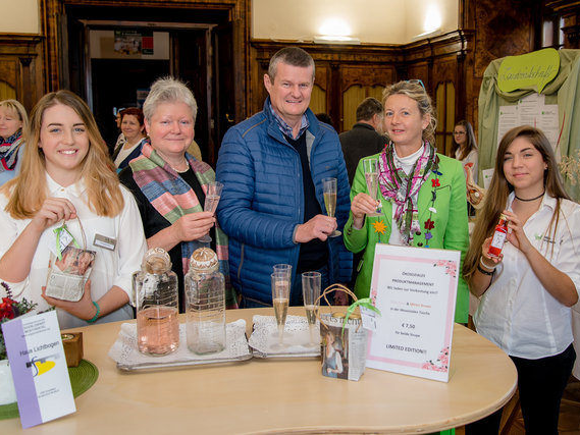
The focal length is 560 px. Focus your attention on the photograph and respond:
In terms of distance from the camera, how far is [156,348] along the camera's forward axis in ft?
5.53

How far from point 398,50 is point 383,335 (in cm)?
798

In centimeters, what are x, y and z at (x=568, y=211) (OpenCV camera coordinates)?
(108, -2, 221)

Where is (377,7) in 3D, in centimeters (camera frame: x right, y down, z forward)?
(136, -326, 879)

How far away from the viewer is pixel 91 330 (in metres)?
1.96

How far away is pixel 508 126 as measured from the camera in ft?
16.0

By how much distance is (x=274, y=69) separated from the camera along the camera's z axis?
97.2 inches

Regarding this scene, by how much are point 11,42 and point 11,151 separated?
403cm

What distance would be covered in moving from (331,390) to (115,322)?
0.93 meters

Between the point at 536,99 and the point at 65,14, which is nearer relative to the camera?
the point at 536,99

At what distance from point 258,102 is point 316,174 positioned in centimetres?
584

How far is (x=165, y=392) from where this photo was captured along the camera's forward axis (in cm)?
148

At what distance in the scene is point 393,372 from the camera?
163 centimetres

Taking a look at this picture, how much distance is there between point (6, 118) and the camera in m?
4.48

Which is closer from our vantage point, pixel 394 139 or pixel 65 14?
pixel 394 139

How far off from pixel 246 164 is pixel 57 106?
2.62 ft

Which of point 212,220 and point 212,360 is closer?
point 212,360

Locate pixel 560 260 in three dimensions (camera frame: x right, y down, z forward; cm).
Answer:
(104, 16, 219)

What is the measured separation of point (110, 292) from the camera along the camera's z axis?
2.10 metres

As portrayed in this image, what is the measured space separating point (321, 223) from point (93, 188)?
0.87 m

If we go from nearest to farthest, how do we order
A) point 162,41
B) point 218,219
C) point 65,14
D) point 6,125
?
point 218,219
point 6,125
point 65,14
point 162,41

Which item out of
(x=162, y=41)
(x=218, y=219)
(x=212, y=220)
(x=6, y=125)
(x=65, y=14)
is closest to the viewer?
(x=212, y=220)

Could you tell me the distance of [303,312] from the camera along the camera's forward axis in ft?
7.07
